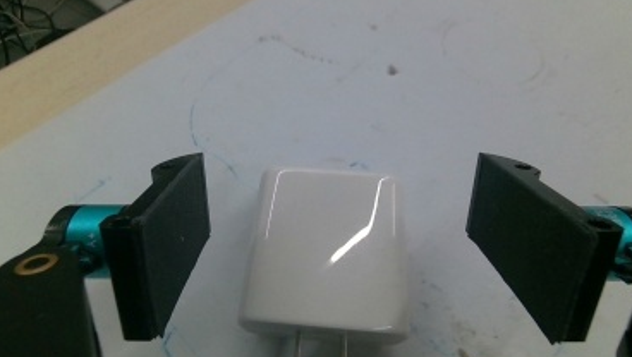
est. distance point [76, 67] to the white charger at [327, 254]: 7.5 inches
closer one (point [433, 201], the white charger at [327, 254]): the white charger at [327, 254]
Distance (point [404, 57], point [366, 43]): 0.8 inches
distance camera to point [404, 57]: 7.5 inches
